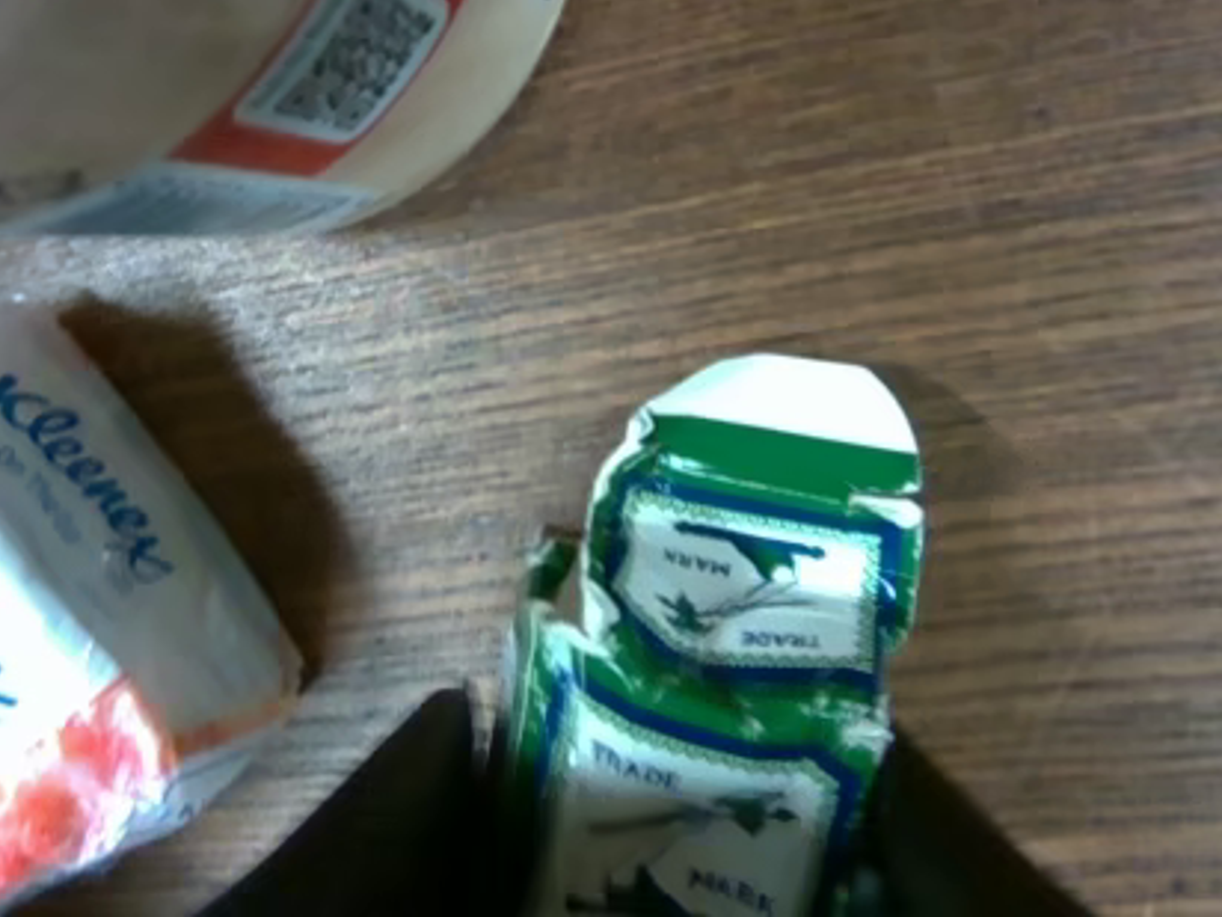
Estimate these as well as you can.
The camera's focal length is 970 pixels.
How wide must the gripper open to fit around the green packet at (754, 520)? 2.7 cm.
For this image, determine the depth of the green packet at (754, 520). 7.6 cm.
